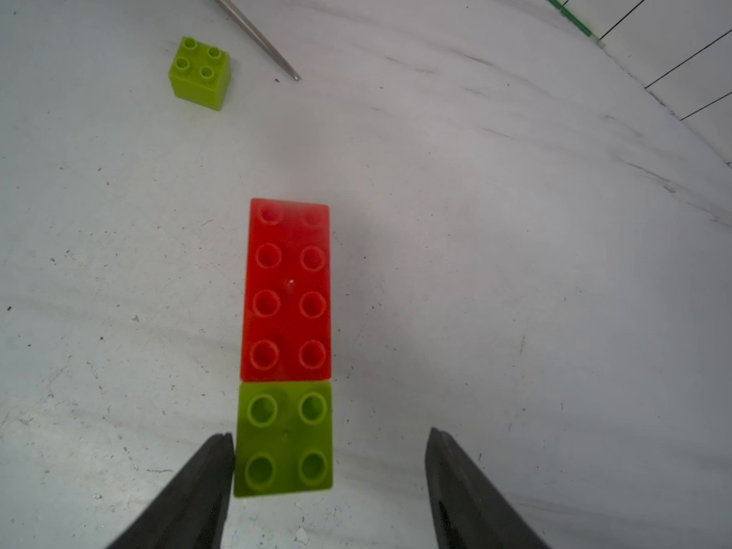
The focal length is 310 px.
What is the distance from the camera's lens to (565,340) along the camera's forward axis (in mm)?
270

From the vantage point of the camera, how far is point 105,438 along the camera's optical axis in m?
0.153

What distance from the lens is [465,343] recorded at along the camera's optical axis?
23.9 cm

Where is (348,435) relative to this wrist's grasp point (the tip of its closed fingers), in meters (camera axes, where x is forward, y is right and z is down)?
(0.103, -0.001, 0.046)

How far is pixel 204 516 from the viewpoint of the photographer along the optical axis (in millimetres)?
73

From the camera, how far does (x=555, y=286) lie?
279 mm

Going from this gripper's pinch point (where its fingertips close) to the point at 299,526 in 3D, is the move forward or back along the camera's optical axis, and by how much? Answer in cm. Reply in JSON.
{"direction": "forward", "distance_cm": 8.3}

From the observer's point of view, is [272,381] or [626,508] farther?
[626,508]

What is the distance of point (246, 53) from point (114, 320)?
0.204 meters

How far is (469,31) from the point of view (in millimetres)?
312

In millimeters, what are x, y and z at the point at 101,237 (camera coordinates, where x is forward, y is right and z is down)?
(171, -164, -21)

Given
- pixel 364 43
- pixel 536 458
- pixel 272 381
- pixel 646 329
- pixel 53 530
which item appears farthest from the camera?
pixel 646 329

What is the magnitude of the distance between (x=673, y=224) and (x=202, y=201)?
438 mm

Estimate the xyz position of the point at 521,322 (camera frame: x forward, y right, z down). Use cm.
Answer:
(26.0, 12.1, 3.6)

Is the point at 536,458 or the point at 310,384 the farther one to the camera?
the point at 536,458

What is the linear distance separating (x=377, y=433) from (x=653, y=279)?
0.295 m

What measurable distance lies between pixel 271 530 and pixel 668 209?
44.2 cm

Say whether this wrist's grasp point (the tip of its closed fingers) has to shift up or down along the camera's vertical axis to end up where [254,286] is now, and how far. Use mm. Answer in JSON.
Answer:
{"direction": "up", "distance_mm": 47}

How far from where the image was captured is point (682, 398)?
298mm

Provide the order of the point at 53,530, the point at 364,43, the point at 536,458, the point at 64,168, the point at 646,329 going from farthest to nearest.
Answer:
1. the point at 646,329
2. the point at 364,43
3. the point at 536,458
4. the point at 64,168
5. the point at 53,530

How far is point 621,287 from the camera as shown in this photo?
302mm

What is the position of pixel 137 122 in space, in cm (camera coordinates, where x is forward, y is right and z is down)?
(19.1, -15.5, -9.7)

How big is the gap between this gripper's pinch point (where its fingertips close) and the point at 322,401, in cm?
1.3

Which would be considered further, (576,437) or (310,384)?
(576,437)

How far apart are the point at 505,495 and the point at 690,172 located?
1.230 feet

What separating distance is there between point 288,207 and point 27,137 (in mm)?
199

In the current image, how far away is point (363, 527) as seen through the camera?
0.190m
